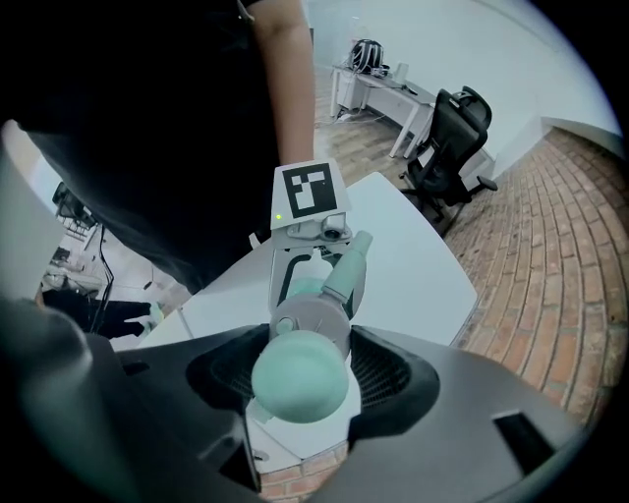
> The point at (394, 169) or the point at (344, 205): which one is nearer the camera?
The point at (344, 205).
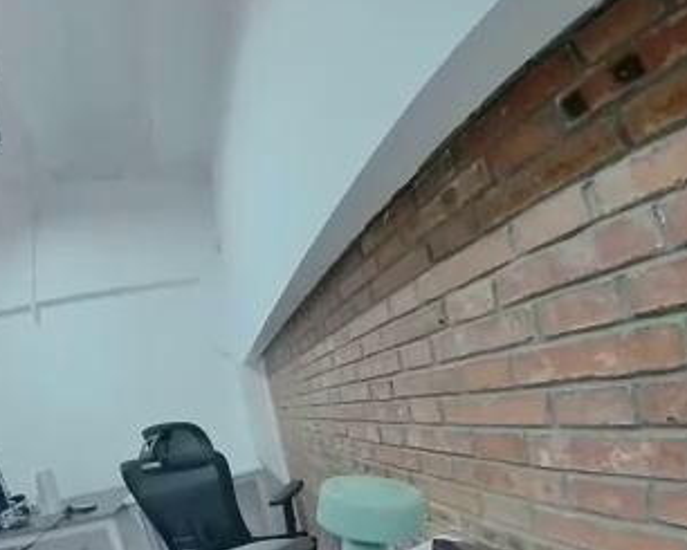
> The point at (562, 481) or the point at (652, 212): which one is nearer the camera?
The point at (652, 212).
